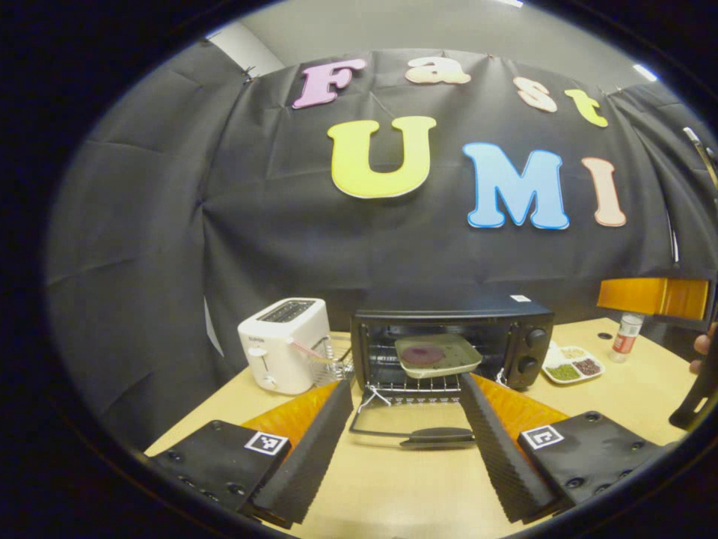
deeper of the point at x=421, y=397 and the point at x=224, y=248 ... The point at x=224, y=248
the point at x=422, y=240 depth ... 67.4 cm
the point at x=371, y=214 minus the point at x=587, y=367 depth ... 38.0 cm
nearest to cam (the point at x=467, y=174|the point at x=244, y=133) ... The point at x=467, y=174
3D dist the point at x=467, y=174 to the point at x=371, y=214 ... 33.0 cm
